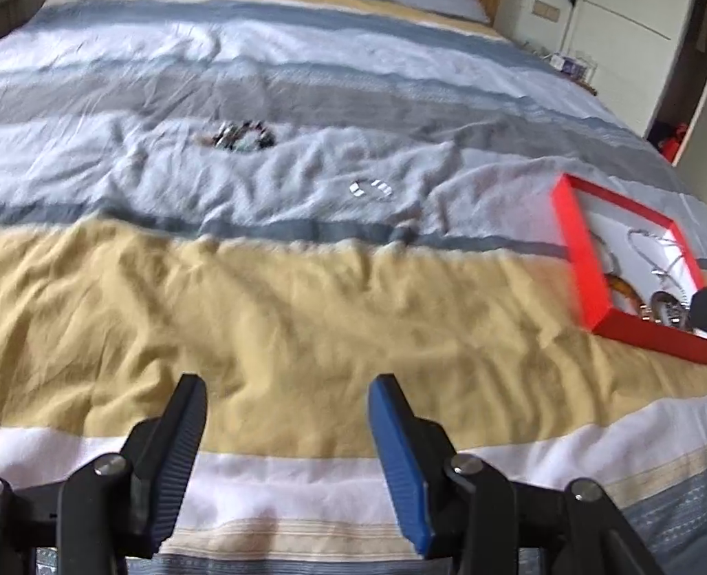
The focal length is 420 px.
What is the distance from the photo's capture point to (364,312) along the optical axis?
0.284 m

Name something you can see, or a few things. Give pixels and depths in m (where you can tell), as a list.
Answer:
- dark beaded bracelet [241, 135]
- red shallow box [573, 257]: 0.390 m
- small silver bracelet [372, 186]

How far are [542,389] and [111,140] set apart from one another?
0.460 metres

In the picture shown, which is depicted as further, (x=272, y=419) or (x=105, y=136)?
(x=105, y=136)

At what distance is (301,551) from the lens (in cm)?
16.2

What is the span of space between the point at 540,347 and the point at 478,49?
1076 millimetres

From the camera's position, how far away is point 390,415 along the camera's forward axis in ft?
0.323

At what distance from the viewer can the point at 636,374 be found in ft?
1.003

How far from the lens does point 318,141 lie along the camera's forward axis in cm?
44.2

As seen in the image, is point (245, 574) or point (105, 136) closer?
point (245, 574)

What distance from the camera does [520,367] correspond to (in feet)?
0.917

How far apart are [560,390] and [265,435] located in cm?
20.7

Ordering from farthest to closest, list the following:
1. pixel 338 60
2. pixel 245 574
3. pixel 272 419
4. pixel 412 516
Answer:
1. pixel 338 60
2. pixel 272 419
3. pixel 245 574
4. pixel 412 516

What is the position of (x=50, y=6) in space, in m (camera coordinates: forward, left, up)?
(0.862, 0.928, 0.908)

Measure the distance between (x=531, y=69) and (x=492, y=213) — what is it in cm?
86.9

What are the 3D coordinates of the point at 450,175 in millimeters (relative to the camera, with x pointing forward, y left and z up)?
(453, -110, 122)

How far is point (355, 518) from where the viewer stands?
0.588 ft

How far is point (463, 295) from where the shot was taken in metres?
0.324
